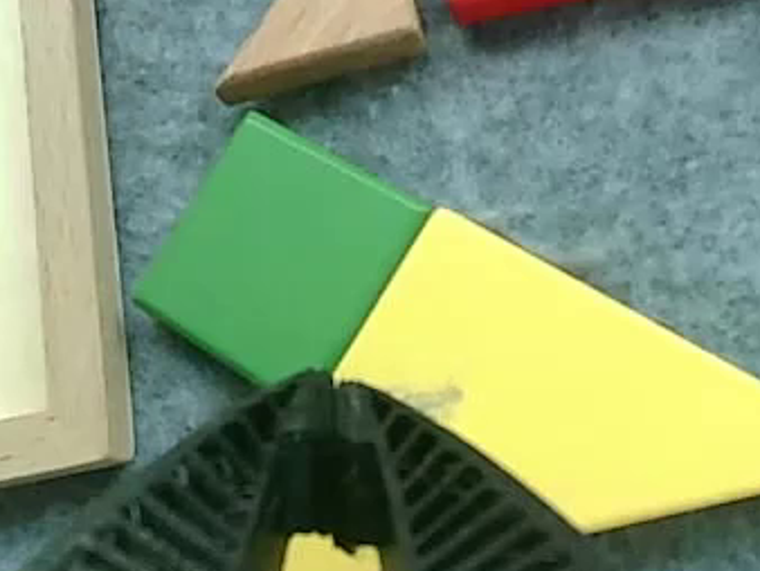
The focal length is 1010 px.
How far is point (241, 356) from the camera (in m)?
0.149
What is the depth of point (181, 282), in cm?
15.4
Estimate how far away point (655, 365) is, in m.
0.135
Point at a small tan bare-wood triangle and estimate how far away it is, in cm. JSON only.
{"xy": [345, 16], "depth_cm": 16.0}
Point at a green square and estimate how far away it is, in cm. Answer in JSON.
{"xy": [284, 248], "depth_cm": 15.2}
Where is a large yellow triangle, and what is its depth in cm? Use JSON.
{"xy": [610, 412], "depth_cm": 13.5}
